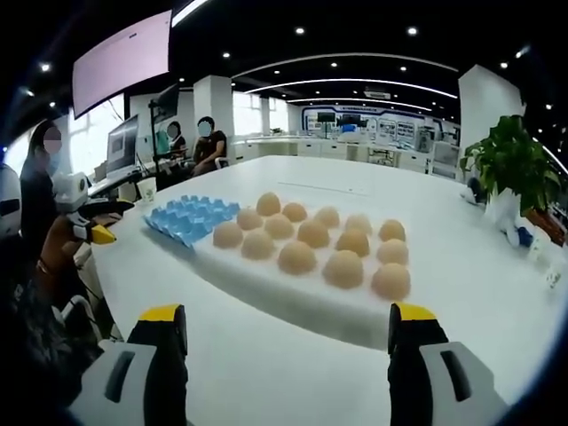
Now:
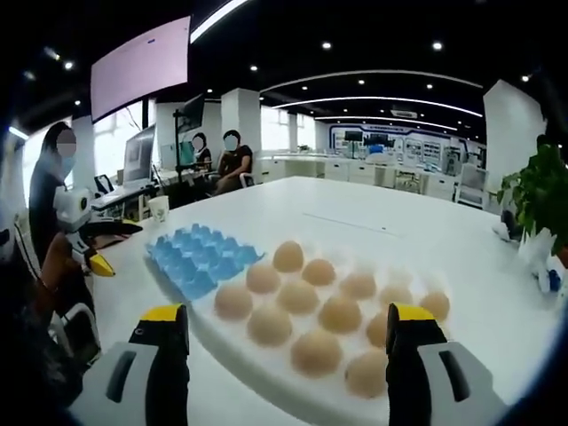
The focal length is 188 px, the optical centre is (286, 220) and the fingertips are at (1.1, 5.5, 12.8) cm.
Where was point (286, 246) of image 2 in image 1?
[265, 197]
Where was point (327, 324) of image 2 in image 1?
[304, 243]
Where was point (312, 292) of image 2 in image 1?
[290, 225]
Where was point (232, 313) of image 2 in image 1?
[228, 243]
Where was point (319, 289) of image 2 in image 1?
[296, 224]
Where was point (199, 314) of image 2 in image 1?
[199, 251]
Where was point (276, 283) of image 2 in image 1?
[260, 222]
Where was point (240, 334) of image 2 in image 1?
[236, 255]
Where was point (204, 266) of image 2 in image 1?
[199, 219]
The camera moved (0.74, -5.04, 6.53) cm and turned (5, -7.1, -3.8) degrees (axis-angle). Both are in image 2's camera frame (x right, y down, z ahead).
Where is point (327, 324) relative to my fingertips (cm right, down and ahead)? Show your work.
Same point in image 1: (304, 243)
Lens distortion: too large to triangulate
Estimated depth: about 15.8 cm
Right of the camera: about 4.0 cm
Down from the camera: about 10.0 cm
Offset = (right, down, depth) - fingertips = (4.0, 10.0, 15.8) - (1.1, 5.5, 12.8) = (2.9, 4.5, 3.0) cm
Is that point where the fingertips would close? no
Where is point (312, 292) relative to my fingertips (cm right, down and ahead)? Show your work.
Same point in image 1: (290, 225)
Lens distortion: too large to triangulate
Estimated depth: about 19.4 cm
Right of the camera: about 2.9 cm
Down from the camera: about 7.9 cm
Offset = (right, down, depth) - fingertips = (2.9, 7.9, 19.4) - (1.1, 5.5, 12.8) = (1.8, 2.4, 6.6) cm
Is that point where the fingertips would close? no
